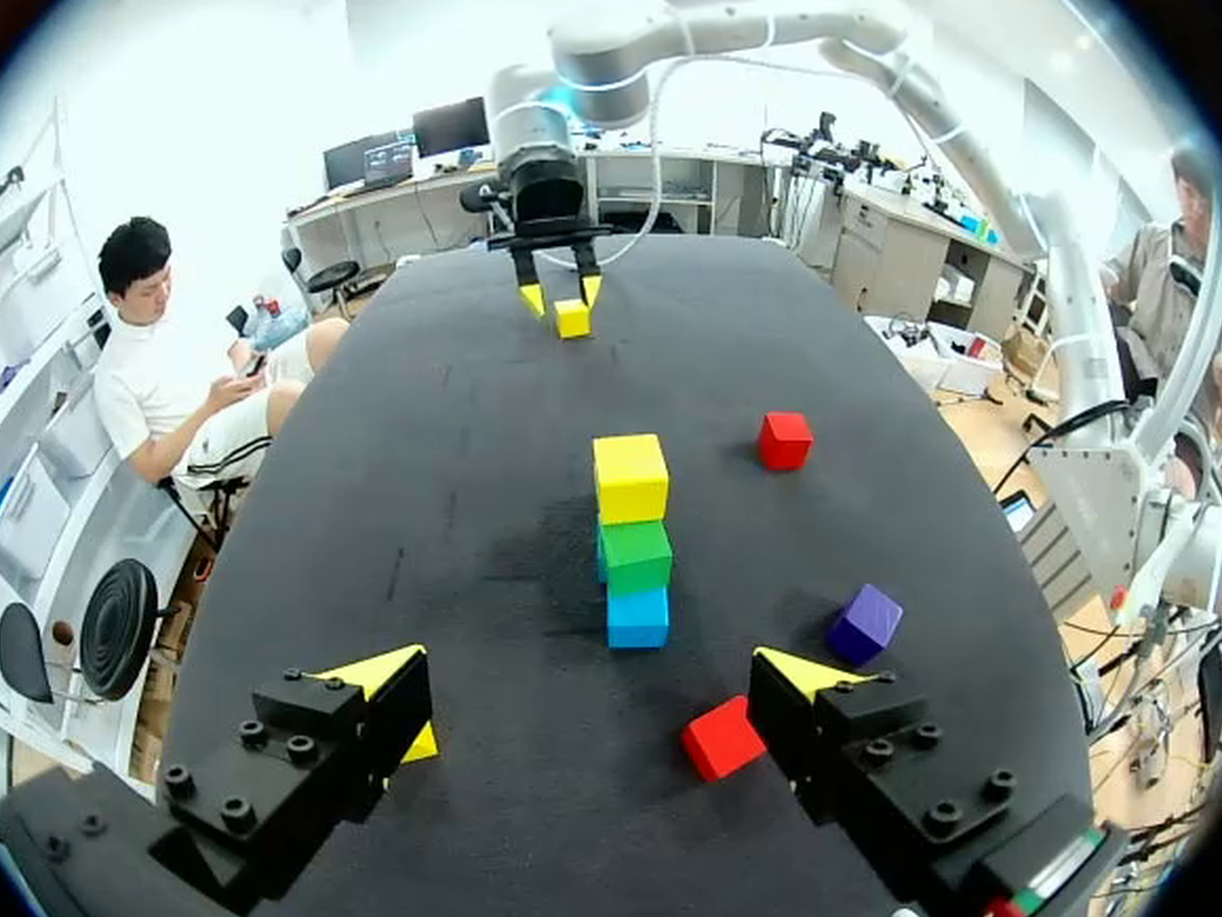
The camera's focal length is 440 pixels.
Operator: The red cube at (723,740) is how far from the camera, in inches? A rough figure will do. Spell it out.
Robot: Seven inches
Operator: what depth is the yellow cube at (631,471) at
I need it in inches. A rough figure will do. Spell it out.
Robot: Eight inches
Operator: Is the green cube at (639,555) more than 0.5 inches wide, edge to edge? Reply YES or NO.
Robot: YES
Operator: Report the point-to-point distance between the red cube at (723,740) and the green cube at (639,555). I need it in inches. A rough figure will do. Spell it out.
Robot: Four inches
